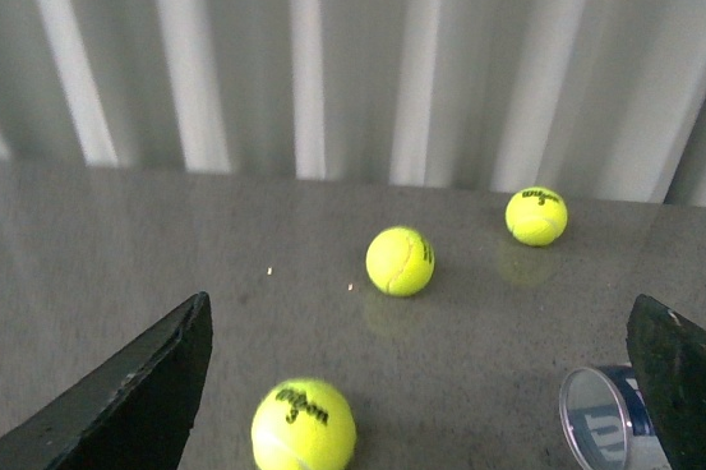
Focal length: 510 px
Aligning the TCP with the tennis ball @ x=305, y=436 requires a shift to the left.
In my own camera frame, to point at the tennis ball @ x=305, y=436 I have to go down.
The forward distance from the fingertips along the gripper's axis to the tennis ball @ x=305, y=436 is 12 cm.
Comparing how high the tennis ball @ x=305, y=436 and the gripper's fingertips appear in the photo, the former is lower.
